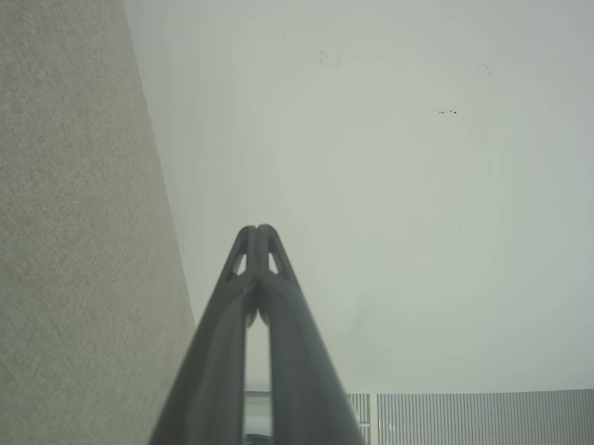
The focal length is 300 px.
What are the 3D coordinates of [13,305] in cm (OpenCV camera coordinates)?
(-15.0, 4.5, 14.3)

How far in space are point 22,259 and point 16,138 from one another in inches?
2.58

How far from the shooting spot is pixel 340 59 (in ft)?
1.618

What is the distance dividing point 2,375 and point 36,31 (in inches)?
7.46

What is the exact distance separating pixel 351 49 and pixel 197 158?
339 millimetres

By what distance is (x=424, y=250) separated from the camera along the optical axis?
2.383 ft

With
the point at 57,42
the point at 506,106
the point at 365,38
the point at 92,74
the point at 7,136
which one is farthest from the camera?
the point at 506,106

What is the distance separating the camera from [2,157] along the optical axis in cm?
13.2

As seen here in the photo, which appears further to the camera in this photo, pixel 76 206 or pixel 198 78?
pixel 198 78

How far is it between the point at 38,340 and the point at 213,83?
0.464 meters

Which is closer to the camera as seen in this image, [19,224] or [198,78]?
[19,224]

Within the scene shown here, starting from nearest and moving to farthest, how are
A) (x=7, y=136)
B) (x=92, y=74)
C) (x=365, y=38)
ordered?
(x=7, y=136) → (x=92, y=74) → (x=365, y=38)

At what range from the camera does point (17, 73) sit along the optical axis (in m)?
0.137

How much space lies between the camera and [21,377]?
5.90 inches

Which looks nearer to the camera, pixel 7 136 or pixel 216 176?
pixel 7 136

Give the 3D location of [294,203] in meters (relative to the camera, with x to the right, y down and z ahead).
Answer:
(-0.008, -0.041, 0.642)

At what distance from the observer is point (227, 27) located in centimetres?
46.3

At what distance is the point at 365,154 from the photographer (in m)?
0.587

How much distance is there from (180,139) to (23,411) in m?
0.493

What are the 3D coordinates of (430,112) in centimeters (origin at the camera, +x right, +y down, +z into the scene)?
(23.5, -19.6, 55.1)

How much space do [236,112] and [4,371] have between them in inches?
18.98

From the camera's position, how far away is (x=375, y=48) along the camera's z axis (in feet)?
1.601

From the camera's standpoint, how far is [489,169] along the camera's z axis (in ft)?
2.019
